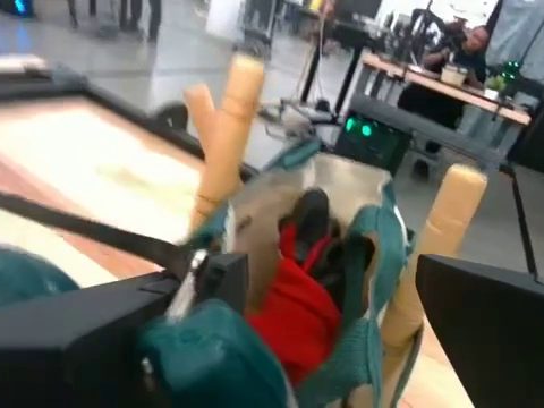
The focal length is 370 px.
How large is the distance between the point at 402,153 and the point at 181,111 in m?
2.559

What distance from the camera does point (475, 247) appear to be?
92.67 inches

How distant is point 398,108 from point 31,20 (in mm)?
3818

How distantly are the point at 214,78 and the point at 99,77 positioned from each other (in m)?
1.261

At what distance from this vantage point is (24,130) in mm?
461

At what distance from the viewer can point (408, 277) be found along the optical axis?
0.551 ft

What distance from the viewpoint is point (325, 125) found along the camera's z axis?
374.9 centimetres

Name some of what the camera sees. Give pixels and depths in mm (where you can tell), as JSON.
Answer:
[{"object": "wooden handles", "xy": [229, 125], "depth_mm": 192}, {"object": "gardening bag", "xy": [311, 227]}]

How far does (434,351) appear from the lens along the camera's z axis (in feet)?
1.046

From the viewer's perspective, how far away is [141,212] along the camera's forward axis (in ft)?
1.257

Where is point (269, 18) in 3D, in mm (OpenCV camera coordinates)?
(-32, -2598, 5166)

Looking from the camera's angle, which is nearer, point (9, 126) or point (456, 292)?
point (456, 292)

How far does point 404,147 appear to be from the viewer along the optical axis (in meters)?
2.806

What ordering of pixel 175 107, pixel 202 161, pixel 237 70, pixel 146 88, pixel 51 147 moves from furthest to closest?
1. pixel 146 88
2. pixel 175 107
3. pixel 202 161
4. pixel 51 147
5. pixel 237 70

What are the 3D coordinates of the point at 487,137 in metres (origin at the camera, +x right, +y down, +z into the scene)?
(1.747, -0.537, 2.839)

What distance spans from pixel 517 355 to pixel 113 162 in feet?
1.507

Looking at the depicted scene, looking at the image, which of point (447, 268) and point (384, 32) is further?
point (384, 32)

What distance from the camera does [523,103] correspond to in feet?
8.754
